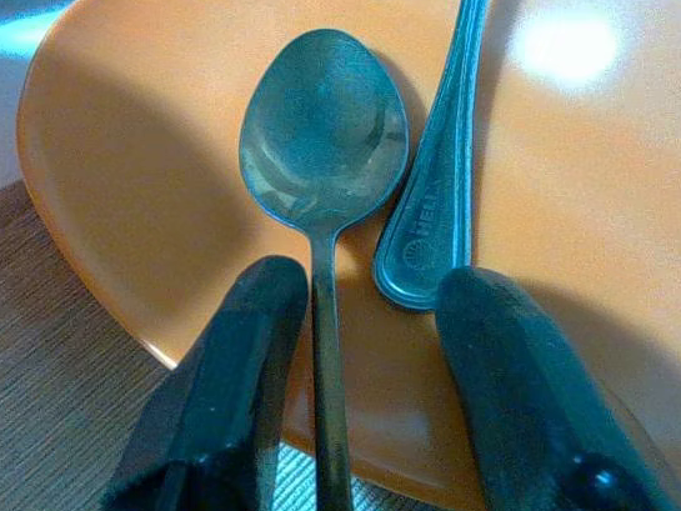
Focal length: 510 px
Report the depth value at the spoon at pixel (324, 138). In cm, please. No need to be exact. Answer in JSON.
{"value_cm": 13}

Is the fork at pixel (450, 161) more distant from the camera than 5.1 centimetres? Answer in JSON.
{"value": true}

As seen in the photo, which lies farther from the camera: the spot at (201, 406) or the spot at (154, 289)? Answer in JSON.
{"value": "spot at (154, 289)"}

